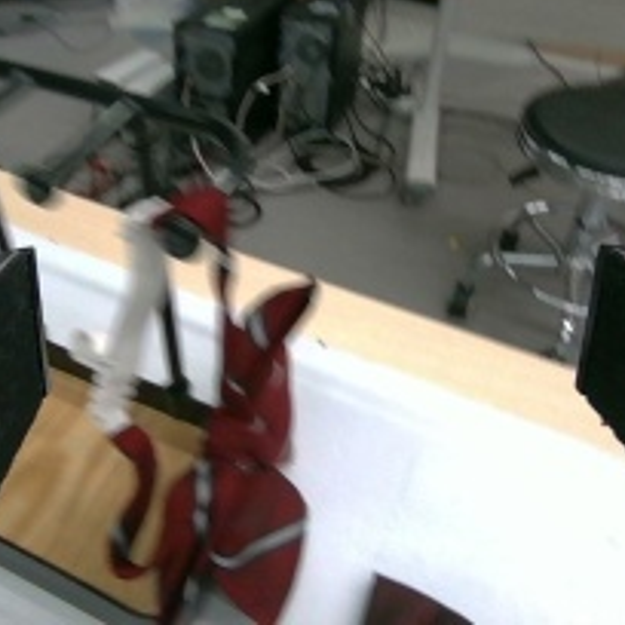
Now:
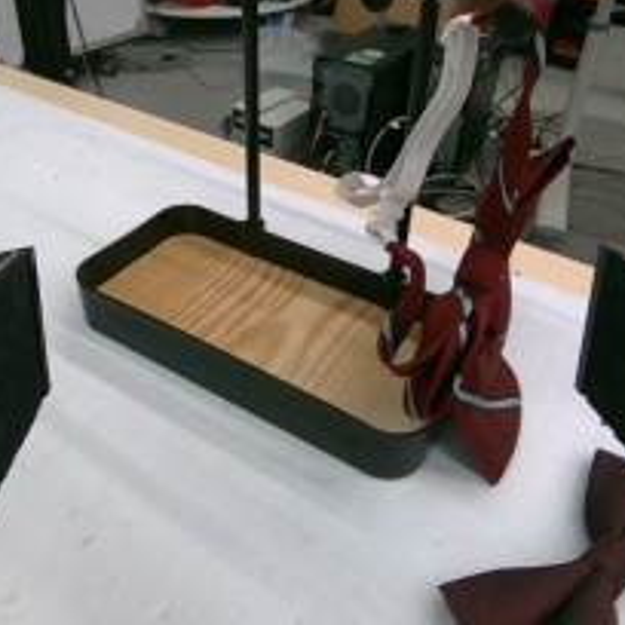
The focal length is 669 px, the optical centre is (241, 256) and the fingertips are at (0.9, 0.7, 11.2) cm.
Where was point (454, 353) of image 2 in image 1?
[191, 543]
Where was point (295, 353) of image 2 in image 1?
[70, 494]
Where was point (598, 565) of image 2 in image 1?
out of view
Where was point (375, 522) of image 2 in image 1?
out of view
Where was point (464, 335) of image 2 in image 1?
[201, 522]
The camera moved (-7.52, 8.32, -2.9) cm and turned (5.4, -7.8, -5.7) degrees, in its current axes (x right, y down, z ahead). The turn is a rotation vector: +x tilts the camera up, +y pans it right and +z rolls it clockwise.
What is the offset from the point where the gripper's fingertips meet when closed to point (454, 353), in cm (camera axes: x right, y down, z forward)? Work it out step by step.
In image 1: (191, 543)
Lens distortion: small
Without the rotation = (191, 543) rotated by (-5.4, 7.8, 5.7) degrees = (249, 618)
Disparity in y = 618 - 353 = 265 px
Pixels from centre = 618 - 256 = 362 px
Depth = (focal length × move down - pixels from centre × move ahead) / disparity = (669 × 8.32 - 362 × (-2.9)) / 265 = (5566.08 - (-1049.8)) / 265 = 6615.88 / 265 = 25.0 cm
Right of the camera = (x - centre x) × depth / focal length = (454 - 241) × 25.0 / 669 = 8.0 cm
Down from the camera = (y - centre y) × depth / focal length = (353 - 256) × 25.0 / 669 = 3.6 cm
From the fingertips = (right, down, depth) - fingertips = (8.0, 3.6, 25.0) - (0.9, 0.7, 11.2) = (7.1, 2.9, 13.8) cm
Between the fingers? no
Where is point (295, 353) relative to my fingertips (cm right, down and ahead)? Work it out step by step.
In image 1: (70, 494)
Lens distortion: small
Without the rotation = (70, 494) rotated by (-5.4, 7.8, 5.7) degrees = (134, 546)
Disparity in y = 546 - 353 = 193 px
Pixels from centre = 546 - 256 = 290 px
Depth = (focal length × move down - pixels from centre × move ahead) / disparity = (669 × 8.32 - 290 × (-2.9)) / 193 = (5566.08 - (-841)) / 193 = 6407.08 / 193 = 33.2 cm
Right of the camera = (x - centre x) × depth / focal length = (295 - 241) × 33.2 / 669 = 2.7 cm
Down from the camera = (y - centre y) × depth / focal length = (353 - 256) × 33.2 / 669 = 4.8 cm
From the fingertips = (right, down, depth) - fingertips = (2.7, 4.8, 33.2) - (0.9, 0.7, 11.2) = (1.8, 4.1, 22.0) cm
Between the fingers? no
